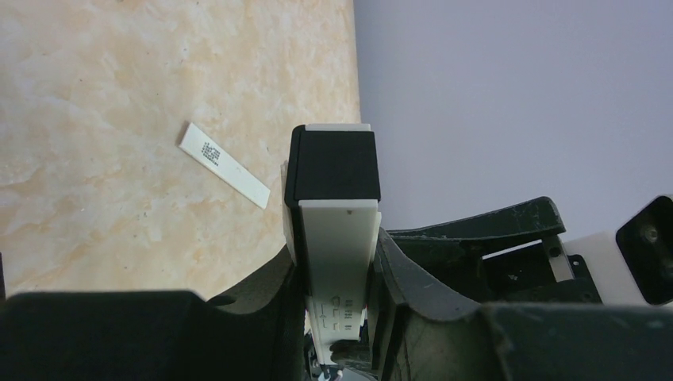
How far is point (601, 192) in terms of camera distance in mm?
683

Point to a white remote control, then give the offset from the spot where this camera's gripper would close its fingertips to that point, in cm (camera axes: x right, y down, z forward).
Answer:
(337, 239), offset (-0.1, -0.6, -5.8)

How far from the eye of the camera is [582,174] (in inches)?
27.19

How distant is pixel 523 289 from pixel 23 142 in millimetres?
318

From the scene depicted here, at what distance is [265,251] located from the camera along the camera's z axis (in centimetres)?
45.0

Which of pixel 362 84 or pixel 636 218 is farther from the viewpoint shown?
pixel 362 84

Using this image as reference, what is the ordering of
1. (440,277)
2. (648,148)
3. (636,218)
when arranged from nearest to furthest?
1. (636,218)
2. (440,277)
3. (648,148)

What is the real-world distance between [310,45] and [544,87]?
0.478 meters

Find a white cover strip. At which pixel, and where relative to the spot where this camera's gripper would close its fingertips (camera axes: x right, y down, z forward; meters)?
(224, 164), offset (-0.128, -0.047, 0.225)

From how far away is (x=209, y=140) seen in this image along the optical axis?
354 mm

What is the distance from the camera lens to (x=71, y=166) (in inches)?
9.40

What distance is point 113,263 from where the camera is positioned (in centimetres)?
26.7

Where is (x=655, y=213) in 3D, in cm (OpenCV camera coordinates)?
(14.8, 1.1, 16.0)

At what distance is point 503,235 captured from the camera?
186 millimetres

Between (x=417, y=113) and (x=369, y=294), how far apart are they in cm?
73.0

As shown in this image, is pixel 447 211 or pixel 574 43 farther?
pixel 447 211

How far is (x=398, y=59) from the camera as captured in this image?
0.785 metres

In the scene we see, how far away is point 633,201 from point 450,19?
1.707ft

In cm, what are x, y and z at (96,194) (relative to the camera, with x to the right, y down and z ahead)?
(-18.4, 0.3, 25.4)
